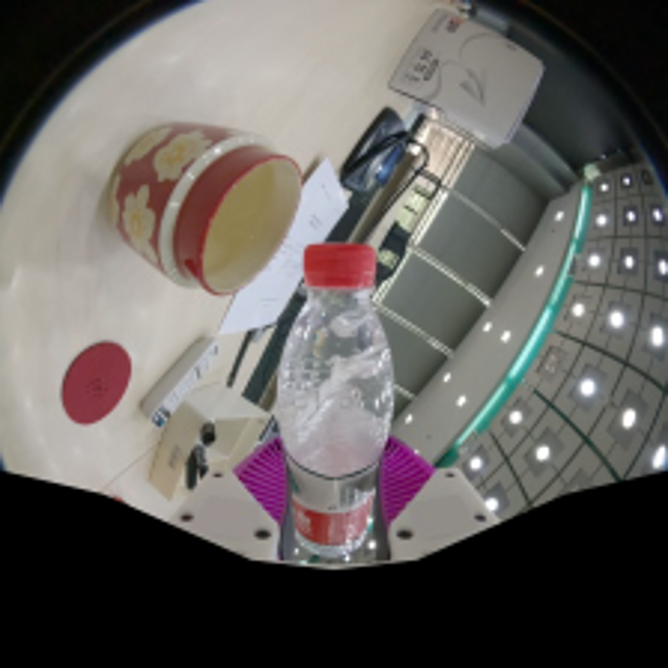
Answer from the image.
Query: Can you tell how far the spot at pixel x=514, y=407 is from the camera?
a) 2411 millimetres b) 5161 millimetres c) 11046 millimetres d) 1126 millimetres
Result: a
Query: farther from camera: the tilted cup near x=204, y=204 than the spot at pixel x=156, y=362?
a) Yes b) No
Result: b
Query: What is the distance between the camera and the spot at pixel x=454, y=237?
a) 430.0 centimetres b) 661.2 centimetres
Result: a
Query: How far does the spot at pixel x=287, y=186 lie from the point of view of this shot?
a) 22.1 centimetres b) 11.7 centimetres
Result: b
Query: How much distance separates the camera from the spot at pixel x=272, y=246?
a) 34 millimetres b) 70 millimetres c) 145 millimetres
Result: c
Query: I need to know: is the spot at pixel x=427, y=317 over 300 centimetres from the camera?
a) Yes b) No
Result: a
